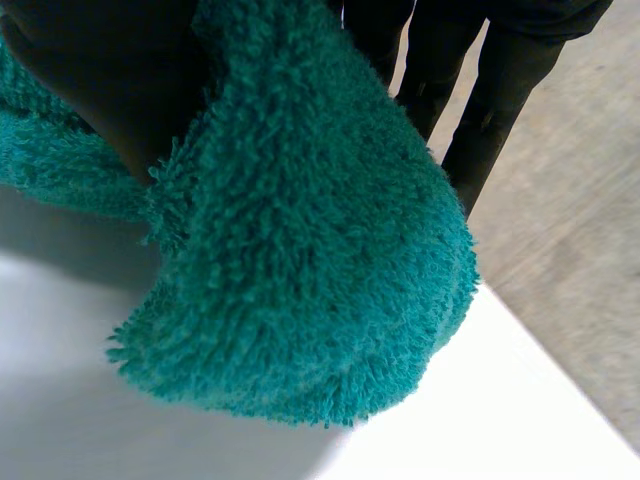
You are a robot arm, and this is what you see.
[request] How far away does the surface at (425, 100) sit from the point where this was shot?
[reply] 12.9 cm.
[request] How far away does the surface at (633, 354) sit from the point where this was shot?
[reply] 47.6 cm.
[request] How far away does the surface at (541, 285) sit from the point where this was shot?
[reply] 55.0 cm.
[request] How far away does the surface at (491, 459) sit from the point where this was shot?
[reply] 21.1 cm.
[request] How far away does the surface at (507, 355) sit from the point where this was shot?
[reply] 37.6 cm.
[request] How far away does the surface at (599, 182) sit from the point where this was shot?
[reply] 52.6 cm.
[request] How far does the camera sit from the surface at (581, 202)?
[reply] 53.5 cm.
